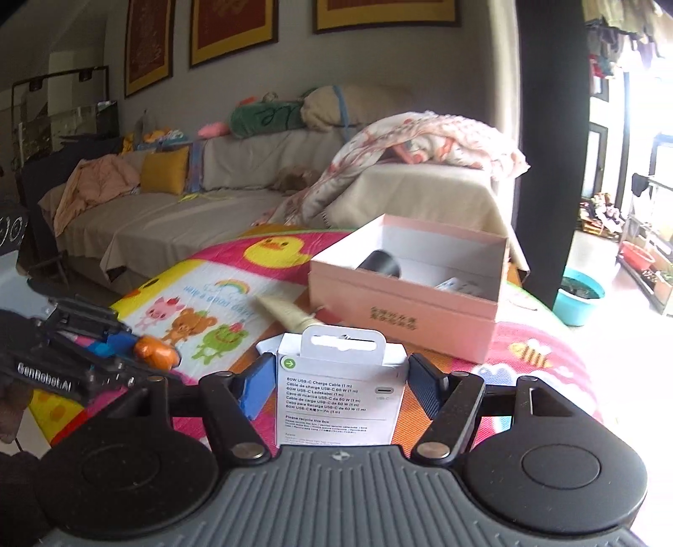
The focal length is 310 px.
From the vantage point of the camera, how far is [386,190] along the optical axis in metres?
0.565

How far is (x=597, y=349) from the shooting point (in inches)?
39.90

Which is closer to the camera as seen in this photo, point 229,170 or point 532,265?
point 532,265

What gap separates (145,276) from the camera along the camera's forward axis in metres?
1.030

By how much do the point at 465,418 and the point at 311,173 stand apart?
111.5 cm

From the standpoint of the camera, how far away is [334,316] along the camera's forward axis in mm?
344

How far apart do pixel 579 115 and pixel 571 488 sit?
117.7 centimetres

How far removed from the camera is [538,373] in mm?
256

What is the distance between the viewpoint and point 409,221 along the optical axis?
0.456 metres

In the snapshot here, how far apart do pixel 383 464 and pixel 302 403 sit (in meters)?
0.092

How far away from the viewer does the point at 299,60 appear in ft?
4.090

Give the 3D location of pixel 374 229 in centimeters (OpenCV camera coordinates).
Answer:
(5.1, -8.1, 45.9)

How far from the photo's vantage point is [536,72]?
67.3 cm

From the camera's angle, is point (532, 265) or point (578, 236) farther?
point (578, 236)

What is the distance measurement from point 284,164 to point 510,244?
106.1cm

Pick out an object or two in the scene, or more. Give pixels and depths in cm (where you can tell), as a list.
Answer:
- white cable pack (341, 400)
- mat (219, 290): 40.3 cm
- pink box (404, 312): 29.5 cm

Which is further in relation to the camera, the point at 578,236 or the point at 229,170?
the point at 578,236

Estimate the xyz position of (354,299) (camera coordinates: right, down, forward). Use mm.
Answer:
(14, 16, 320)
